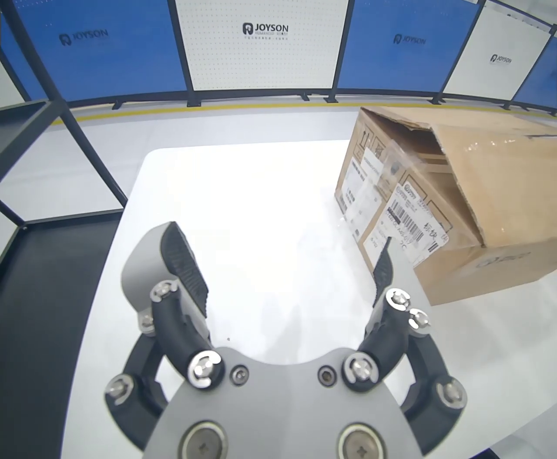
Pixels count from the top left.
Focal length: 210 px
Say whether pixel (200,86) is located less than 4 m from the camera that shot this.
yes
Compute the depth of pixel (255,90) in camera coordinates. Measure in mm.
That's 2101 mm.
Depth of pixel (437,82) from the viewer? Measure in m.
About 2.368 m from the camera.
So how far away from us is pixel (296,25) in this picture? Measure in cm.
174.5 cm or so.
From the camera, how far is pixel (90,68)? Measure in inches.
Maybe 64.4 in.
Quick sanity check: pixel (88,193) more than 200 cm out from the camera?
no
